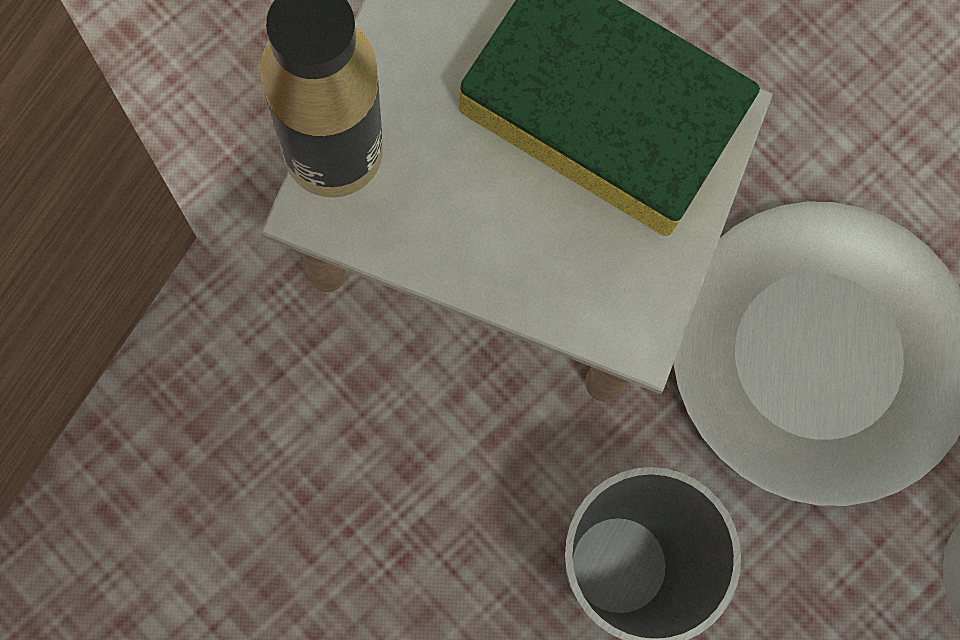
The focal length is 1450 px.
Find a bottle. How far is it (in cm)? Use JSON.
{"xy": [322, 95], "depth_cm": 51.5}
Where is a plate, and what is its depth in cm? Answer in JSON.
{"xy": [824, 354], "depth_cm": 71.4}
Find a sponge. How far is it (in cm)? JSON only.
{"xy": [608, 102], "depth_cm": 60.2}
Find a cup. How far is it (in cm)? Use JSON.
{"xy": [652, 555], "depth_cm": 69.0}
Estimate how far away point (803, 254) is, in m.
0.719
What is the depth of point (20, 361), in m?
0.585
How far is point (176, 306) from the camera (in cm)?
70.9
